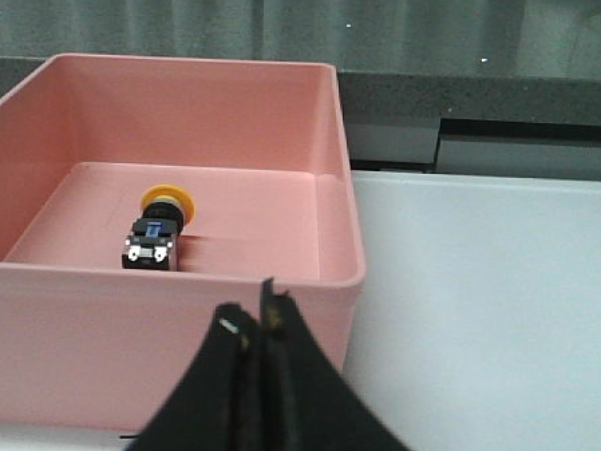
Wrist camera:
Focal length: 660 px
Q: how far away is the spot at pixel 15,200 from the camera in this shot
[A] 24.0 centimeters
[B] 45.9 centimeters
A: [B]
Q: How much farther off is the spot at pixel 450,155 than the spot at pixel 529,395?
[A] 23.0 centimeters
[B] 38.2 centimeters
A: [A]
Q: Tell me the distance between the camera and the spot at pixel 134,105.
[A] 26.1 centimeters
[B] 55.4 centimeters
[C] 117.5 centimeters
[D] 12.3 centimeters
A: [B]
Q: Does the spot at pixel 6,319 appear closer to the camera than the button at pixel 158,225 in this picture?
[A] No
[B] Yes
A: [B]
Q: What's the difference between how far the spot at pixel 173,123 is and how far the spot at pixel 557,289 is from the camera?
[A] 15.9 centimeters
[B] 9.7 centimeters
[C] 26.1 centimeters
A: [B]
